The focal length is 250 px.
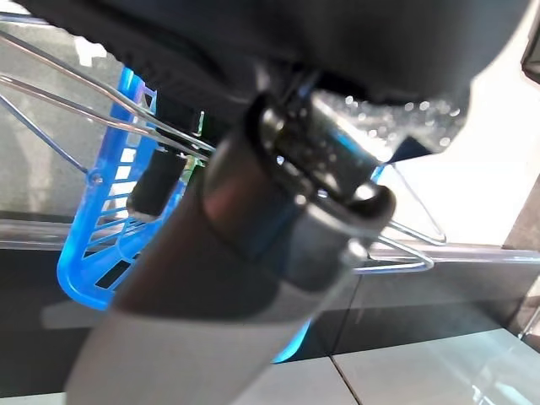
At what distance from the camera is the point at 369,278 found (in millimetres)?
608

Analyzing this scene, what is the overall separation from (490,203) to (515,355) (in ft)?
1.745

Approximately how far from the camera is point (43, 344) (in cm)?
40.2

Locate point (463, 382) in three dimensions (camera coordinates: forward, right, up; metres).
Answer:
(0.698, 0.545, -0.465)

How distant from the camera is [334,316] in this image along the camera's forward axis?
624mm

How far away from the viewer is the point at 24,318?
37.8cm

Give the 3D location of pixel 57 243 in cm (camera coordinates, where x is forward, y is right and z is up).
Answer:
(37.1, -30.6, -4.0)

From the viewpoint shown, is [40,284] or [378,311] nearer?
[40,284]

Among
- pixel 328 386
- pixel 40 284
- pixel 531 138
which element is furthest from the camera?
pixel 531 138

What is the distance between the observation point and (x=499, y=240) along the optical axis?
1021 mm

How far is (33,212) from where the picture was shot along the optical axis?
0.445 metres

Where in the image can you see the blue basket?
[94,253]

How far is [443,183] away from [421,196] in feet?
0.294

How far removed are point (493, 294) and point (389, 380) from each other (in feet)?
1.722

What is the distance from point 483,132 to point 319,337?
768 millimetres

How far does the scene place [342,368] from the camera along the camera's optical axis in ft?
2.147

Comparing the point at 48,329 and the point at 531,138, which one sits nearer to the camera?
the point at 48,329

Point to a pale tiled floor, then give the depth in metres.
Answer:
(439, 371), 0.715 metres

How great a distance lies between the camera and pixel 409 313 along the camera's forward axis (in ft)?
2.376
